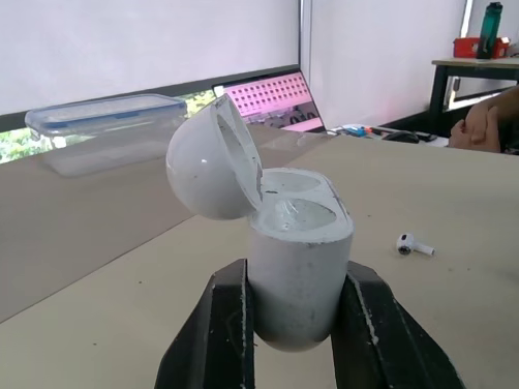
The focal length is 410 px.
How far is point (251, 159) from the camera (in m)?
0.085
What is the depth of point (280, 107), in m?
1.115
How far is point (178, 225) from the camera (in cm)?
37.9
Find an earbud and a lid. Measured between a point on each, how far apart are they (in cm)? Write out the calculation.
Earbud: at (406, 245), depth ≈ 31.5 cm
Lid: at (85, 117), depth ≈ 50.2 cm
Offset in the image plane ≈ 36.7 cm
Depth offset = 50.2 - 31.5 = 18.7 cm
Total distance = √(offset in the image plane² + depth offset²) = √(36.7² + 18.7²) = 41.2 cm
